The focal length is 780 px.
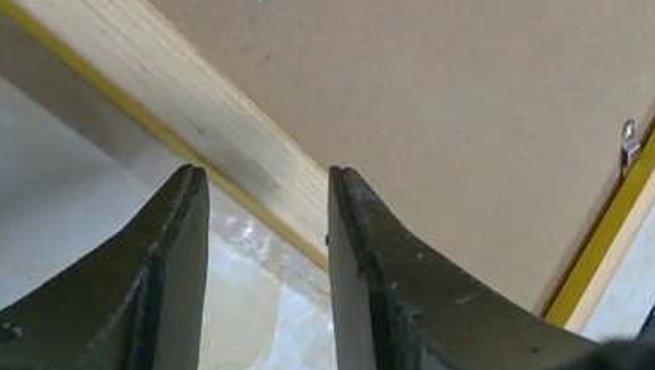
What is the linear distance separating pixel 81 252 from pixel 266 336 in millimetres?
64

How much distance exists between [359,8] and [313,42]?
0.02 meters

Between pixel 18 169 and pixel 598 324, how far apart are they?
0.905 ft

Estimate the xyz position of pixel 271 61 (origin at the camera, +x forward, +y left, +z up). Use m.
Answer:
(0.169, 0.013, 0.027)

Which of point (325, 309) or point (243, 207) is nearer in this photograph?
point (243, 207)

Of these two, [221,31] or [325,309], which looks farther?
[325,309]

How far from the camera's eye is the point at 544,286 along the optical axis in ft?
0.96

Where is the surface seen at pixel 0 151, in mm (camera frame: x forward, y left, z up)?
(136, 59, 6)

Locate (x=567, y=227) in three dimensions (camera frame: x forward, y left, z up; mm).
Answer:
(288, -85, -14)

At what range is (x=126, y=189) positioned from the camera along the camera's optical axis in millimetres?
158

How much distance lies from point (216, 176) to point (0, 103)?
4.4 cm

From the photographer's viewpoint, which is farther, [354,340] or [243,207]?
[243,207]

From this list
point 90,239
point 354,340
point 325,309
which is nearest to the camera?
point 354,340

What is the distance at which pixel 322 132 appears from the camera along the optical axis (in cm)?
18.7

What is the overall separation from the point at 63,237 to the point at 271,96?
0.177 feet

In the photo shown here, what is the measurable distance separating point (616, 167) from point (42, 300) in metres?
0.26

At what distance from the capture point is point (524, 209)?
0.869 feet

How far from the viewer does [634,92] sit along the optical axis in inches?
11.33

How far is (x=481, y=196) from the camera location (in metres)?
0.24

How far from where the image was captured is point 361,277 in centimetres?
9.8

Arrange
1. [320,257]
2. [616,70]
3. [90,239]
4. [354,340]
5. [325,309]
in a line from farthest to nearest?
1. [616,70]
2. [325,309]
3. [320,257]
4. [90,239]
5. [354,340]

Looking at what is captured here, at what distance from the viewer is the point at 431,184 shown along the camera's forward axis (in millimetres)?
223

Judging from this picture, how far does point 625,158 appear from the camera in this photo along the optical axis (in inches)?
11.76
